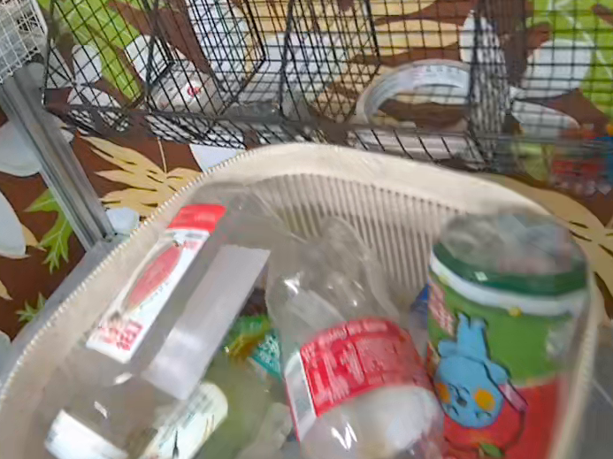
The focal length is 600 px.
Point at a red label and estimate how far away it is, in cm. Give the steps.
Location: (362, 358)
Edge pixels: (290, 392), (412, 345)
Apparent span = sqrt((412 - 290)^2 + (392 - 345)^2) = 131 px
True span ≈ 5.5 cm
Distance = focal length * true span / apparent span = 600 * 5.5 / 131 = 25.2 cm
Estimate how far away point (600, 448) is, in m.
0.492
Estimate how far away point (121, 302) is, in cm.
32.5
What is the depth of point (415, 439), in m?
0.239
